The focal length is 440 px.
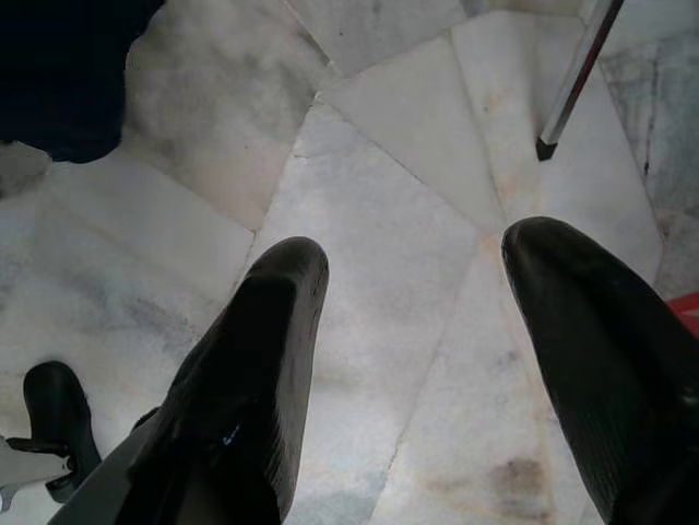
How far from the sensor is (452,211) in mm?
677

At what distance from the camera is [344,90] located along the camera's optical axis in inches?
26.09

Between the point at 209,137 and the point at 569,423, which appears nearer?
the point at 569,423

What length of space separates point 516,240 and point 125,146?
648mm

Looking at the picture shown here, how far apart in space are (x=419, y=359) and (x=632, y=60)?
605mm

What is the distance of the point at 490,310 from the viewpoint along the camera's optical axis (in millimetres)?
680

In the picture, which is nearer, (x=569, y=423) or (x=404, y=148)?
(x=569, y=423)

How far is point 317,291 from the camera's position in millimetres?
91

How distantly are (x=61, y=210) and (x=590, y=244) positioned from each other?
68.7 cm

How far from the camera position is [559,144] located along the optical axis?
0.702 meters

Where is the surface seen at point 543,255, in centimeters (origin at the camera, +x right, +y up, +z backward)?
(3.8, 0.1, -8.6)

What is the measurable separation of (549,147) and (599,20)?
7.36 inches

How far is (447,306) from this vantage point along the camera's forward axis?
2.201 feet

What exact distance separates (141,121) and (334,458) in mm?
557

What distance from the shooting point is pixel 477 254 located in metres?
0.680

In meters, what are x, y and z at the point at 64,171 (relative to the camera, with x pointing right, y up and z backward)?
(-0.392, 0.120, -0.608)

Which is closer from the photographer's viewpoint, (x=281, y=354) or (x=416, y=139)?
(x=281, y=354)

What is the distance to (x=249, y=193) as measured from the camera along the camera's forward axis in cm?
63.9

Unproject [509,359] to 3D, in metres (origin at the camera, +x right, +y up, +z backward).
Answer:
(0.248, -0.156, -0.682)

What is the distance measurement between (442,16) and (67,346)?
2.403 ft

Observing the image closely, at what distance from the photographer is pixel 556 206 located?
27.52 inches
